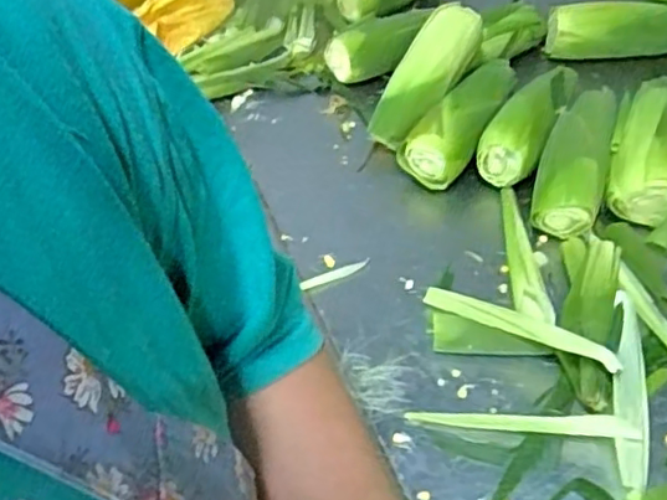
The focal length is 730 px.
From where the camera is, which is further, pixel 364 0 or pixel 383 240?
pixel 364 0

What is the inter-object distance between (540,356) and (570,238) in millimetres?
154

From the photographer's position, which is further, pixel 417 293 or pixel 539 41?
pixel 539 41

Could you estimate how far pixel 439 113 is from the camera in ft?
2.839

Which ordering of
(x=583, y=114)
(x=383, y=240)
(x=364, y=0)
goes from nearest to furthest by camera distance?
(x=583, y=114), (x=383, y=240), (x=364, y=0)

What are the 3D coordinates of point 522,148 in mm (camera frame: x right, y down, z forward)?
(205, -110, 779)

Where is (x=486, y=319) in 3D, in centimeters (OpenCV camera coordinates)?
(14.0, 6.2, 66.4)

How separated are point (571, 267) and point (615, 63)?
0.389 meters

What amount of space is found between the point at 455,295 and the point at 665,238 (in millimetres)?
226

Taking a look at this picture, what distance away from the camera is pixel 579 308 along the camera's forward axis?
66.7cm

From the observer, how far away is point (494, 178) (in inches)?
31.49

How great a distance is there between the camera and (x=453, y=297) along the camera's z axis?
0.693 metres

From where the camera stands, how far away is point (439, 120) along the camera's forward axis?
0.866 metres

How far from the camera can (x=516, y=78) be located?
2.958ft

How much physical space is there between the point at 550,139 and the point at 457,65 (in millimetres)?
150

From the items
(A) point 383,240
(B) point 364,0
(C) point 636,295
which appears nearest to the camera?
(C) point 636,295

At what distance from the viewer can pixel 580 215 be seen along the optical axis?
719mm

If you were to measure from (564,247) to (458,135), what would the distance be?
19.6 centimetres

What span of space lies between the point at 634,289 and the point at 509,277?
0.377 ft

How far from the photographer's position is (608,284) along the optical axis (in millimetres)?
669

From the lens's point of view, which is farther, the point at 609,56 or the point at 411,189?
the point at 609,56

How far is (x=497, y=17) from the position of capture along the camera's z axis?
3.077 feet

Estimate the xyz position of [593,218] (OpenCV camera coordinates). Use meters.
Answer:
(0.260, -0.031, 0.724)
